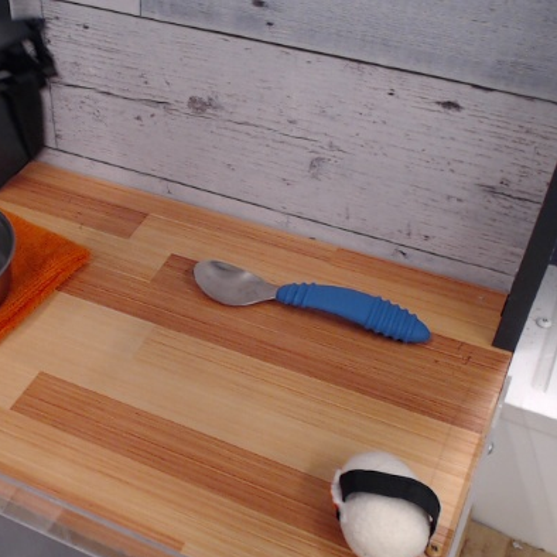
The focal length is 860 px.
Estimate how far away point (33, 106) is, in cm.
42.5
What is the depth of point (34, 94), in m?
0.420
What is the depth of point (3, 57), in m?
0.427
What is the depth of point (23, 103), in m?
0.422
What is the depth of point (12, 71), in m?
0.420
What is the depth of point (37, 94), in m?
0.420
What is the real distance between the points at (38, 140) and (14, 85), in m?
0.037
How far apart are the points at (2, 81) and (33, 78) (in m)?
0.017
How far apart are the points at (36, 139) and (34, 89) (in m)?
0.031
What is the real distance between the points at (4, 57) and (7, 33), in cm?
2.0
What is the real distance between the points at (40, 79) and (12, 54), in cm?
1.8
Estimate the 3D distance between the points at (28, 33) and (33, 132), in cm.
5.1
